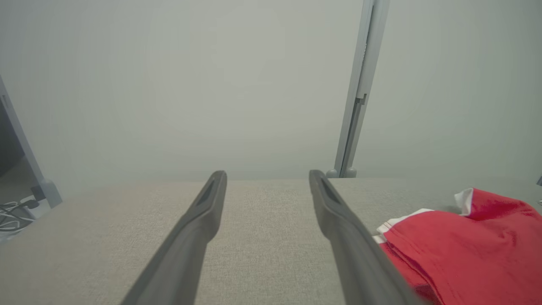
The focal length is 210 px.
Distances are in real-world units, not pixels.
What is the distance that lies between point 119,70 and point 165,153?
0.819ft

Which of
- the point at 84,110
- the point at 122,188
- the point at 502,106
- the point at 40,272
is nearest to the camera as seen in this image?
the point at 40,272

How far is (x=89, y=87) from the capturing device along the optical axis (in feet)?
1.759

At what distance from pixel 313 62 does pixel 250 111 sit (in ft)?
0.734

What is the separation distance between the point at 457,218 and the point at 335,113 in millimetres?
472

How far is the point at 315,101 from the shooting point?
0.631 meters

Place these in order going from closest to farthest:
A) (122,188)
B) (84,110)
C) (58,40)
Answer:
(122,188), (58,40), (84,110)

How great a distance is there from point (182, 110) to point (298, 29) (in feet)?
1.270

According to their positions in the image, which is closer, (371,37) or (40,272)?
(40,272)

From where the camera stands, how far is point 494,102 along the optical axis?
672 millimetres

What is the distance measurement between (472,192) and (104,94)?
80.0cm

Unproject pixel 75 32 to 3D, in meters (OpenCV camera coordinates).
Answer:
(-0.473, -0.317, 0.478)

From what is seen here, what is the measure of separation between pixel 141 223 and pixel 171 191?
0.308ft

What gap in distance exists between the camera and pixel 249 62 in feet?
1.842

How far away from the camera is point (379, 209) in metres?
0.331

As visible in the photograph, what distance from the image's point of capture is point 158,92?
56.6 centimetres

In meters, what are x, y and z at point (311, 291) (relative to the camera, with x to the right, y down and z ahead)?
(0.042, 0.129, 0.206)

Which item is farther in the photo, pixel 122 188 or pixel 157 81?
pixel 157 81

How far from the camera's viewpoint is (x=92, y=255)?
9.63 inches

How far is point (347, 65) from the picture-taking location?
1.951 feet

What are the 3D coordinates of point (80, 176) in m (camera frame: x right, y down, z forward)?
(-0.601, 0.042, 0.641)

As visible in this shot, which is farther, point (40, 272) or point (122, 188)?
point (122, 188)

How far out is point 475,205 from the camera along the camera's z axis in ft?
0.846
